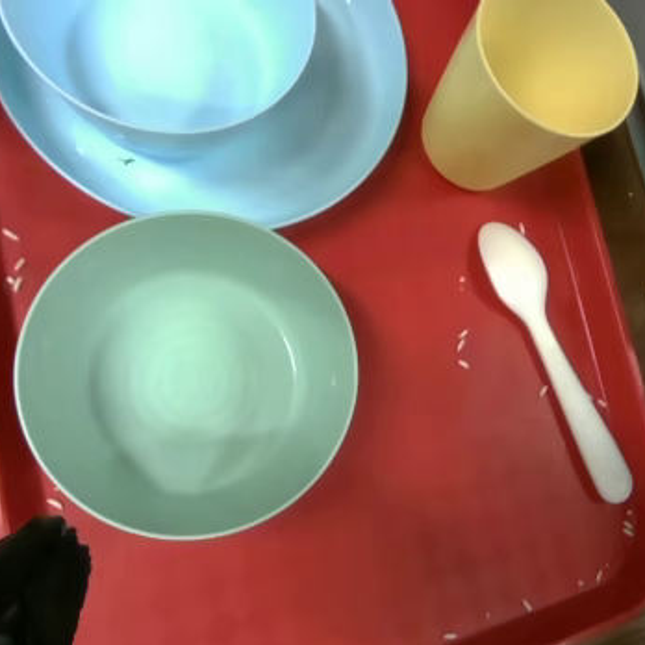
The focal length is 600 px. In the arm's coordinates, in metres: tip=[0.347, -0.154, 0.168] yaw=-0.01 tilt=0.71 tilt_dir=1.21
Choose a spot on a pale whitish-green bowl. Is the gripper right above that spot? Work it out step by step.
Pale whitish-green bowl: pixel (184, 362)
Spot straight below the gripper: (263, 495)
Error right in the picture: about -0.033 m
Error up in the picture: about 0.054 m
Picture right, in the arm's axes = (cos(yaw), sin(yaw)) = (cos(-0.01), sin(-0.01)) = (1.000, -0.010)
Picture up, in the arm's axes = (-sin(yaw), cos(yaw)) = (0.010, 1.000)
Move = error right * picture right + error up * picture up = -0.033 * (1.000, -0.010) + 0.054 * (0.010, 1.000) = (-0.032, 0.054) m
Target = tip + move = (0.347, -0.154) + (-0.032, 0.054) = (0.315, -0.100) m
Distance to move = sqrt((-0.032)^2 + 0.054^2) = 0.063 m
Lined up (within 0.02 m)? 0.063 >= 0.02, so no
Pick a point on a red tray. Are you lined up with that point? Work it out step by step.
Red tray: pixel (453, 534)
Spot straight below the gripper: (263, 495)
Error right in the picture: about 0.093 m
Error up in the picture: about -0.020 m
Picture right, in the arm's axes = (cos(yaw), sin(yaw)) = (cos(-0.01), sin(-0.01)) = (1.000, -0.010)
Picture up, in the arm's axes = (-sin(yaw), cos(yaw)) = (0.010, 1.000)
Move = error right * picture right + error up * picture up = 0.093 * (1.000, -0.010) + (-0.020) * (0.010, 1.000) = (0.093, -0.021) m
Target = tip + move = (0.347, -0.154) + (0.093, -0.021) = (0.440, -0.175) m
Distance to move = sqrt(0.093^2 + (-0.021)^2) = 0.095 m
Lined up (within 0.02 m)? 0.095 >= 0.02, so no
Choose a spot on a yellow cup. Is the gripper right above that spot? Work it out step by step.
Yellow cup: pixel (534, 93)
Spot straight below the gripper: (263, 495)
Error right in the picture: about 0.119 m
Error up in the picture: about 0.188 m
Picture right, in the arm's axes = (cos(yaw), sin(yaw)) = (cos(-0.01), sin(-0.01)) = (1.000, -0.010)
Picture up, in the arm's axes = (-sin(yaw), cos(yaw)) = (0.010, 1.000)
Move = error right * picture right + error up * picture up = 0.119 * (1.000, -0.010) + 0.188 * (0.010, 1.000) = (0.121, 0.187) m
Target = tip + move = (0.347, -0.154) + (0.121, 0.187) = (0.468, 0.033) m
Distance to move = sqrt(0.121^2 + 0.187^2) = 0.223 m
Lined up (within 0.02 m)? 0.223 >= 0.02, so no
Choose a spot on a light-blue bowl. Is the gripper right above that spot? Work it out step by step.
Light-blue bowl: pixel (173, 67)
Spot straight below the gripper: (263, 495)
Error right in the picture: about -0.048 m
Error up in the picture: about 0.191 m
Picture right, in the arm's axes = (cos(yaw), sin(yaw)) = (cos(-0.01), sin(-0.01)) = (1.000, -0.010)
Picture up, in the arm's axes = (-sin(yaw), cos(yaw)) = (0.010, 1.000)
Move = error right * picture right + error up * picture up = -0.048 * (1.000, -0.010) + 0.191 * (0.010, 1.000) = (-0.046, 0.191) m
Target = tip + move = (0.347, -0.154) + (-0.046, 0.191) = (0.301, 0.037) m
Distance to move = sqrt((-0.046)^2 + 0.191^2) = 0.196 m
Lined up (within 0.02 m)? 0.196 >= 0.02, so no
